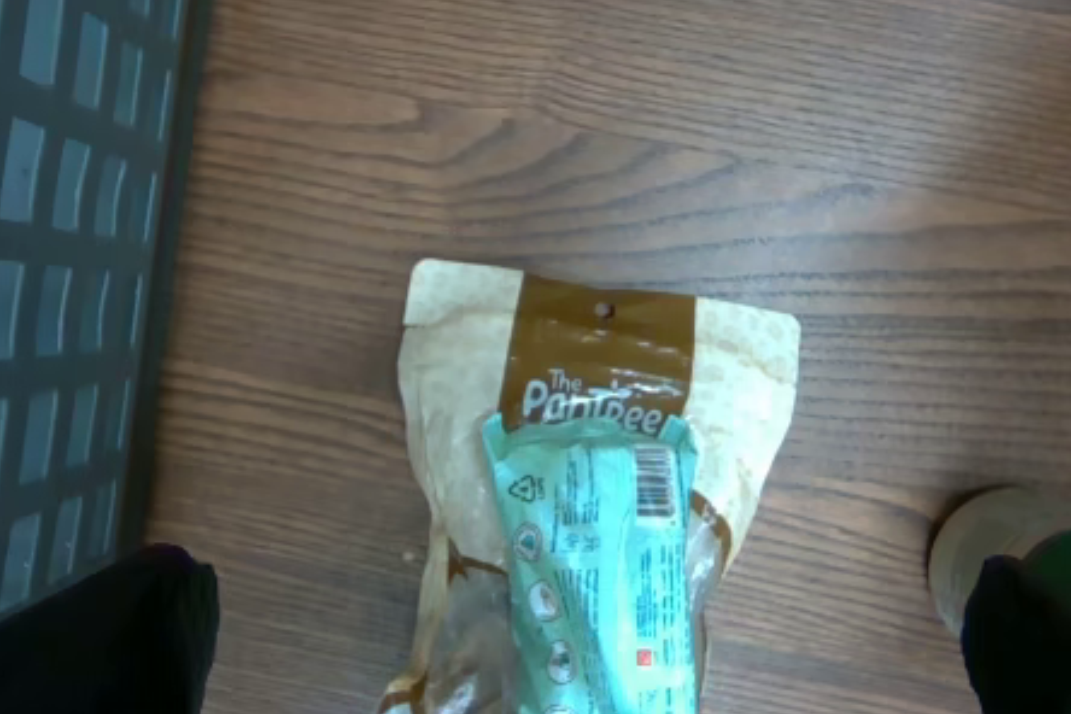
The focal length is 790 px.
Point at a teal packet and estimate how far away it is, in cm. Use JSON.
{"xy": [592, 481], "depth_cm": 26.5}
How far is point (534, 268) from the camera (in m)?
0.315
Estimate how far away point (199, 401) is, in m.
0.317
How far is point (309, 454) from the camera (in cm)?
31.6
